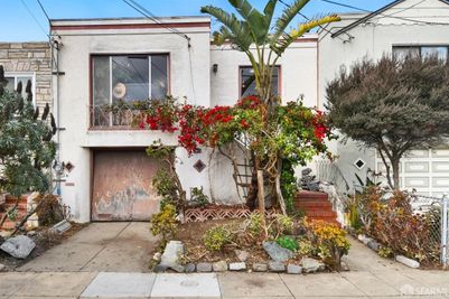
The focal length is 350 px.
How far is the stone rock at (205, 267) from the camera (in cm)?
596.5
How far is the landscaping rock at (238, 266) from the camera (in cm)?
596.5
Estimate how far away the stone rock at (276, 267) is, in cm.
594.9
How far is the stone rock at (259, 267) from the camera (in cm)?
595.3
